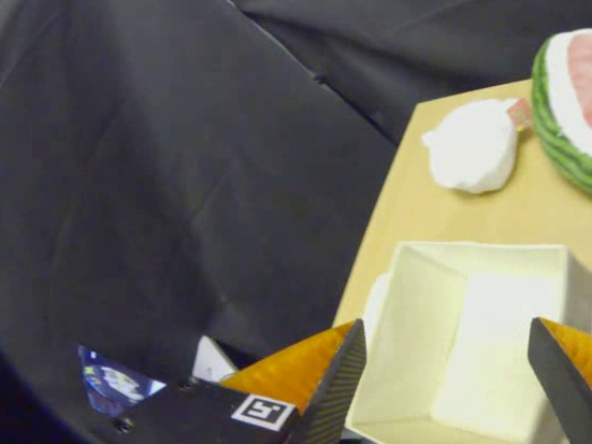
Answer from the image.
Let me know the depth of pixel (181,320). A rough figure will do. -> approximately 99 cm
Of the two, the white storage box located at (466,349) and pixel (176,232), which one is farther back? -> pixel (176,232)
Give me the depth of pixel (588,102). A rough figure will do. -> approximately 26 cm
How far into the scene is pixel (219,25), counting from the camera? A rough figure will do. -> approximately 82 cm
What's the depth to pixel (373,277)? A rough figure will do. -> approximately 61 cm
